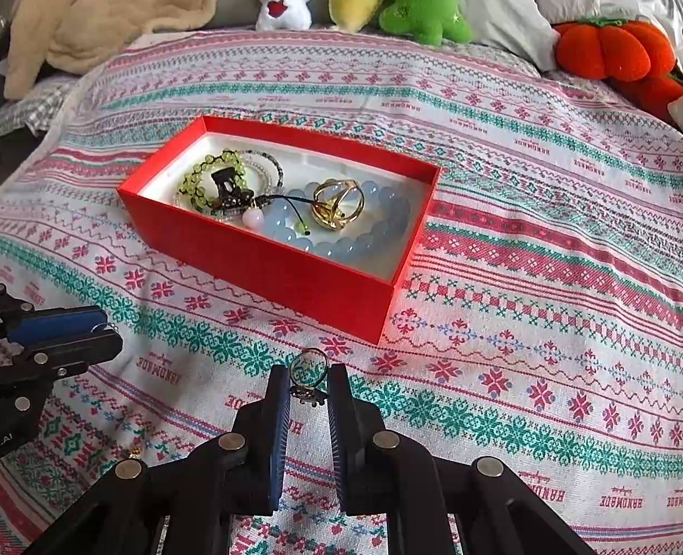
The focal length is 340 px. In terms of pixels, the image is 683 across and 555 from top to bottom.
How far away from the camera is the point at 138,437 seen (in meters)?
0.140

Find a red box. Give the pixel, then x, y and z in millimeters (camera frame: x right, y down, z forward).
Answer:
(265,270), at (-39, -4, 171)

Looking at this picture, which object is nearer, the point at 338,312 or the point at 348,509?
the point at 348,509

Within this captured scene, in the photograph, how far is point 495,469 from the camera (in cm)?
6.4

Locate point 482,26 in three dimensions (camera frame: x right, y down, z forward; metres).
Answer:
(0.297, -0.504, 0.502)

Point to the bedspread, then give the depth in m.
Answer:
(569, 331), 0.175 m

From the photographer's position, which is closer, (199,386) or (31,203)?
(199,386)

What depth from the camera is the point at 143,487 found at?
0.054m

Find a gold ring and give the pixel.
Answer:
(337, 204)

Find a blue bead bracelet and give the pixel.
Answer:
(376, 231)

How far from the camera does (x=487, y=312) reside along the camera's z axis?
18.9 cm

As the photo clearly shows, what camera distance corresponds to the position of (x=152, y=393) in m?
0.157

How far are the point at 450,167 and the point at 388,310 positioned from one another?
157mm

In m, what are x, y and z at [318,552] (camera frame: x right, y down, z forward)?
(-0.007, 0.118, 0.111)

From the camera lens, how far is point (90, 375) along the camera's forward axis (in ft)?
0.516

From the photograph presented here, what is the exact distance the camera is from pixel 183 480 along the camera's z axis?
57 mm

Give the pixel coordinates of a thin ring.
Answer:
(310, 366)

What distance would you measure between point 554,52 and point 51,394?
93.8 cm

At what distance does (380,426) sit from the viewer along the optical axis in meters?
0.085

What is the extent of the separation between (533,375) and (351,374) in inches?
3.91

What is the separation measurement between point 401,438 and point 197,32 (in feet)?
2.077

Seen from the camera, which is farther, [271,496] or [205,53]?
[205,53]
